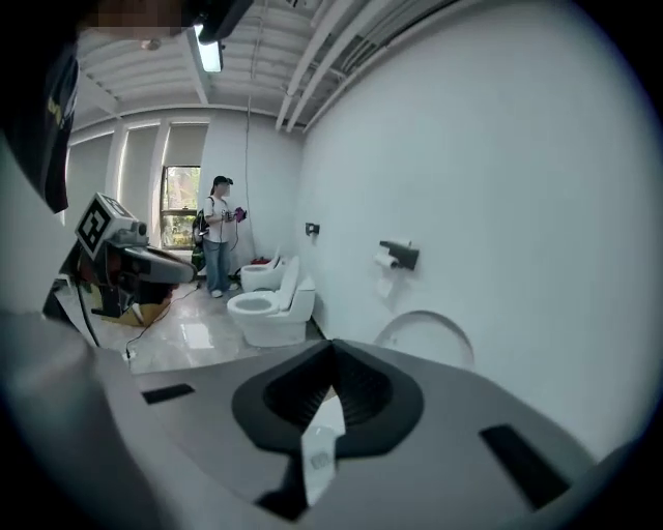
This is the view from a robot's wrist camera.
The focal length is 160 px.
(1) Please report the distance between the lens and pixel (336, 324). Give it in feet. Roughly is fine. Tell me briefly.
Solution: Roughly 4 ft from the viewpoint.
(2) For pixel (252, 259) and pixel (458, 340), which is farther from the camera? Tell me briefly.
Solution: Pixel (252, 259) lies farther out.
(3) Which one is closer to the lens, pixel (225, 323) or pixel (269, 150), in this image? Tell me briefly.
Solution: It's pixel (225, 323).
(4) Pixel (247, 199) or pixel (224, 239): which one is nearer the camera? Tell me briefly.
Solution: I'd say pixel (224, 239).
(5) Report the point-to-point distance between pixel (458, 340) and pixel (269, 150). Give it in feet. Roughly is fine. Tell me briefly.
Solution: Around 9 ft, point to point.
